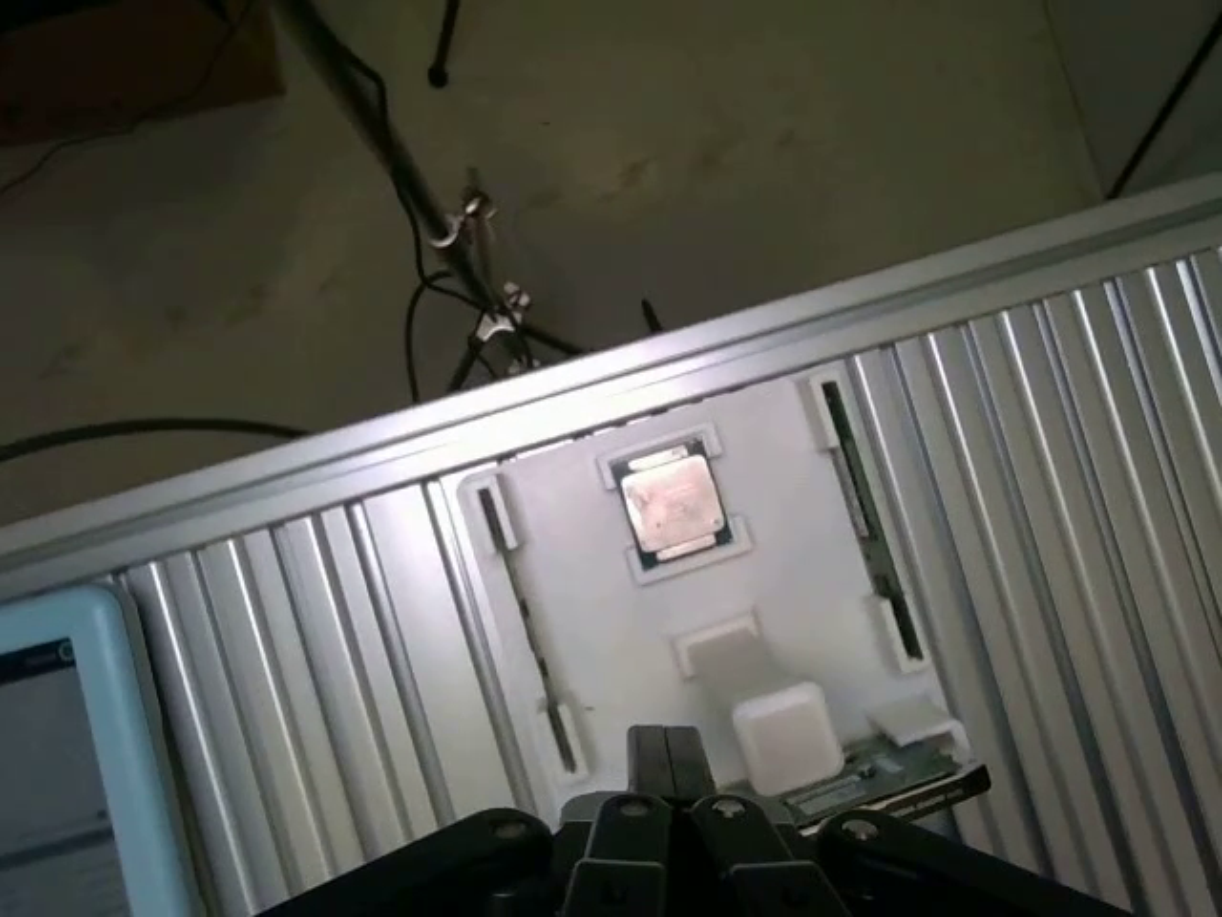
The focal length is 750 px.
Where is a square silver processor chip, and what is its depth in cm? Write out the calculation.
Position in the image: (669, 488)
Edges: (657, 454), (688, 552)
Apparent size = √((688 − 657)² + (552 − 454)²) = 103 px
Real size ≈ 4.9 cm
Distance = focal length × real size ÷ apparent size = 750 × 4.9 ÷ 103 = 35.7 cm
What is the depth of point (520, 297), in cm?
86.3
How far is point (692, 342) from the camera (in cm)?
37.9
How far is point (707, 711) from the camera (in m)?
0.364
